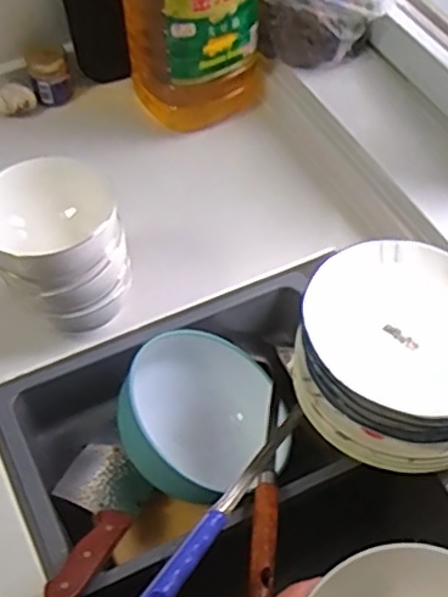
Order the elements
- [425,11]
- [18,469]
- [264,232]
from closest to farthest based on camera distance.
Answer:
[18,469] → [425,11] → [264,232]

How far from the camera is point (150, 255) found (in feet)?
3.09

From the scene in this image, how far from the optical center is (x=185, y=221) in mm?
1099

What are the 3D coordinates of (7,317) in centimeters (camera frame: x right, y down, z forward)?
(-26.5, 2.4, 86.9)

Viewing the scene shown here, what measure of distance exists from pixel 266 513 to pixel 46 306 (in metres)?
0.30

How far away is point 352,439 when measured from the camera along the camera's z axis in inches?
25.36

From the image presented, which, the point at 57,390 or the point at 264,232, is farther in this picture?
the point at 264,232

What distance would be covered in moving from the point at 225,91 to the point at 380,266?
1.338ft

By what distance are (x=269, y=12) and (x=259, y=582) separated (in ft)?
2.30

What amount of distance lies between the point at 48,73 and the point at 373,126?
1.498ft

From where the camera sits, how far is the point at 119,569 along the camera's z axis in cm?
61.8

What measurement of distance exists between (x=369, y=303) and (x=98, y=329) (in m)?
0.30

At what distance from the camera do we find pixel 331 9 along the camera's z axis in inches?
35.90

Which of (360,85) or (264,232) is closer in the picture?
(360,85)

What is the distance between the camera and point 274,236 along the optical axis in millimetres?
1133

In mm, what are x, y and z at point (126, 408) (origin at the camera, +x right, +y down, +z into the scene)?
(-95, 107, 674)

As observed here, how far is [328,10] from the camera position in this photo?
0.91 metres

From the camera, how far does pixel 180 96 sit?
962 millimetres

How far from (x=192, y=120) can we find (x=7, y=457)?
52.3cm

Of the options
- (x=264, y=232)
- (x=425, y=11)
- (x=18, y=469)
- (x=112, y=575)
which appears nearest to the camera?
(x=112, y=575)

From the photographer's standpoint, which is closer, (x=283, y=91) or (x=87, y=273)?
(x=87, y=273)

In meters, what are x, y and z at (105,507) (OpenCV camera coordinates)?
(-0.118, 0.207, 0.682)

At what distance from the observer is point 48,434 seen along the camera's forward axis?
0.80 m
